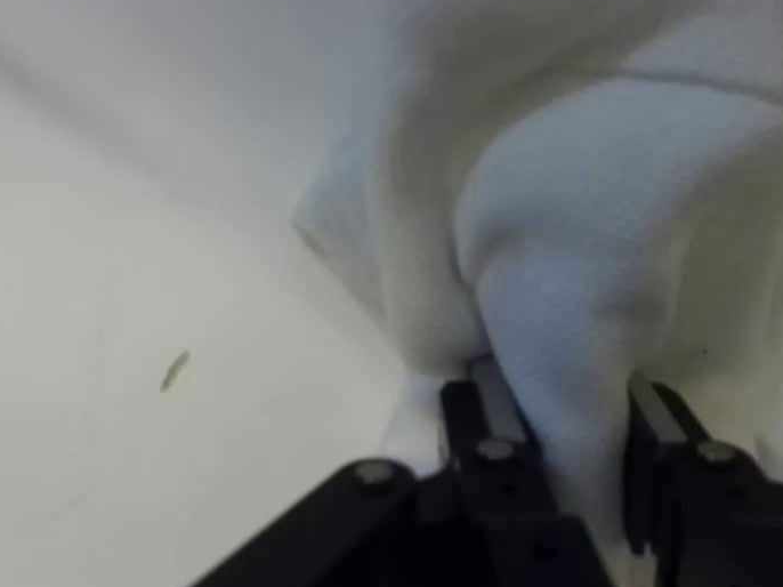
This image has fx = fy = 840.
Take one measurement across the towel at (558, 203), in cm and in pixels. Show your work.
Physical size ≈ 8.9 cm
Edges: (334, 142), (777, 263)
Apparent size = √((777 - 334)² + (263 - 142)²) = 459 px
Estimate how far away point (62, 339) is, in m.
0.194
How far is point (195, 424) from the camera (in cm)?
20.4
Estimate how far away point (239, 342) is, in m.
0.192
